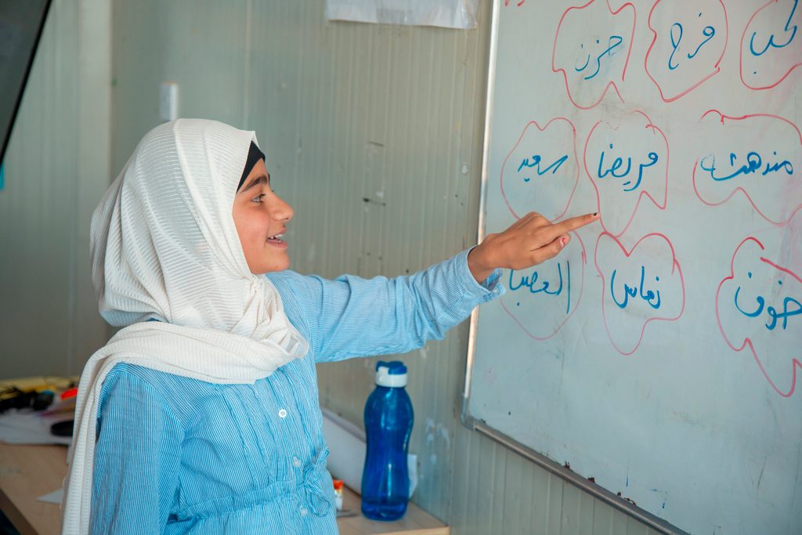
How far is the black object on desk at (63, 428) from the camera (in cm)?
220.3
